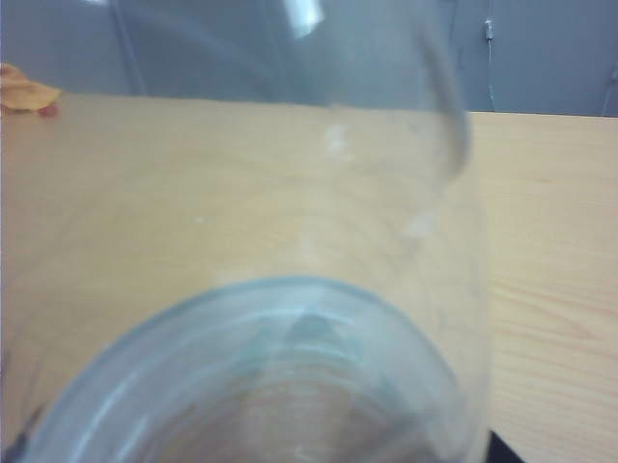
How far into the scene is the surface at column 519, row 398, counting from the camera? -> 206 mm
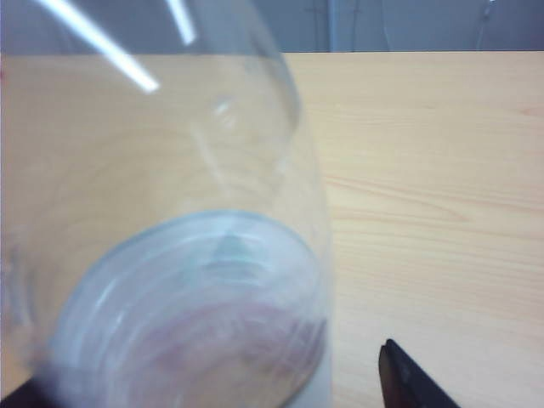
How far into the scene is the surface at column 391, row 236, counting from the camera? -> 279 mm
